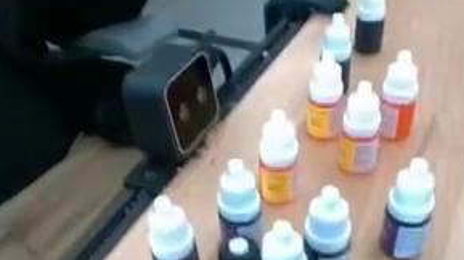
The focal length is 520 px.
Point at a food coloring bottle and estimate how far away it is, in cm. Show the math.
Position in the image: (413, 199)
Endpoints: (388, 203), (430, 214)
Size in the image = √((430 - 388)² + (214 - 203)²) = 43 px
Real size ≈ 1.7 cm
Depth = focal length · real size / size in the image = 520 · 1.7 / 43 = 20.6 cm
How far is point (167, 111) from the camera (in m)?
0.255
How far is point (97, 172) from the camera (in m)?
0.578
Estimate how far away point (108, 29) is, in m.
0.707
